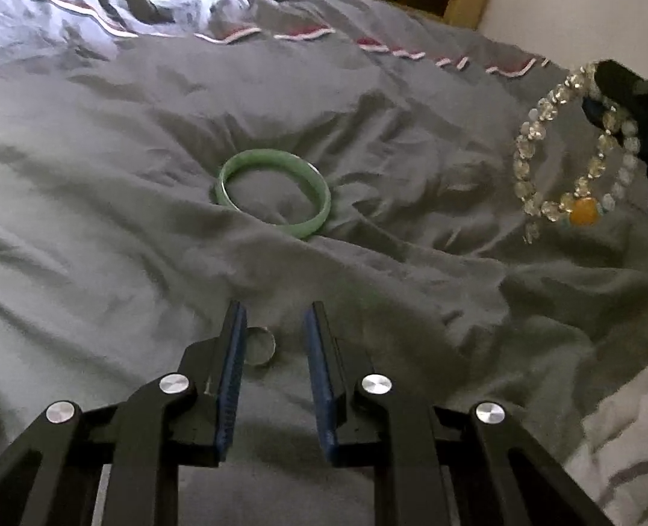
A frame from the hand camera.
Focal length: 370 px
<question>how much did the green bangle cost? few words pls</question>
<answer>Can't tell from a photo</answer>
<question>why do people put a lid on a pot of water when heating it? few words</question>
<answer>So it boils faster</answer>
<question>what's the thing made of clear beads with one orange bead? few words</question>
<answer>A beaded bracelet</answer>
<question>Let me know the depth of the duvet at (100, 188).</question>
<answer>approximately 167 mm</answer>
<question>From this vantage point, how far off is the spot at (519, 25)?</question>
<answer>approximately 700 mm</answer>
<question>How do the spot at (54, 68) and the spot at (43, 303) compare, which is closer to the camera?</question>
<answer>the spot at (43, 303)</answer>
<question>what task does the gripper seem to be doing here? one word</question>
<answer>Grasping</answer>
